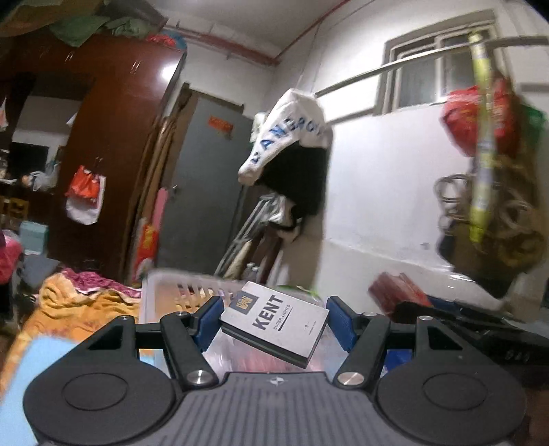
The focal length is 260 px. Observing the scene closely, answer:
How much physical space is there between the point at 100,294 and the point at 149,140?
1638mm

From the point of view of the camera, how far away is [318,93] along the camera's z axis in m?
1.337

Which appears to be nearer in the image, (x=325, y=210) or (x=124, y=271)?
(x=325, y=210)

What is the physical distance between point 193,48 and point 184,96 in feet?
2.303

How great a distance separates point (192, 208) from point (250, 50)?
2.078 meters

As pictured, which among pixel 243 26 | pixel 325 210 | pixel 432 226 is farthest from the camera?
pixel 243 26

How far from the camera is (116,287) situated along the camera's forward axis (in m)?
1.015

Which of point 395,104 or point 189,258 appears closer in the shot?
point 395,104

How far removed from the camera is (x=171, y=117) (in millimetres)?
2369

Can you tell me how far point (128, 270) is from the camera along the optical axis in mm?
2177

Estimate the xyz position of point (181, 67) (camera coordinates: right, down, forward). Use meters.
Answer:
(-1.009, -1.905, 2.126)

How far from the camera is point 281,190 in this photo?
4.229 feet

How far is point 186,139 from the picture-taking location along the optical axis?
2348mm

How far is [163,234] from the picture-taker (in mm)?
2458

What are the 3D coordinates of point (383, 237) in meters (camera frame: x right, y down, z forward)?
(0.438, -0.028, 0.976)

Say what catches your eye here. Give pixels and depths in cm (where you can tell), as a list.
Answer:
- blue table (45, 357)
- grey door (206, 192): 258.3 cm
- white wall (372, 183): 108.4 cm
- white plastic basket (185, 285): 35.8 cm
- white KENT cigarette pack (275, 323)

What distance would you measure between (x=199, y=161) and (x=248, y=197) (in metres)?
0.657

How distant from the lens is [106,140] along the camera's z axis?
5.764 feet
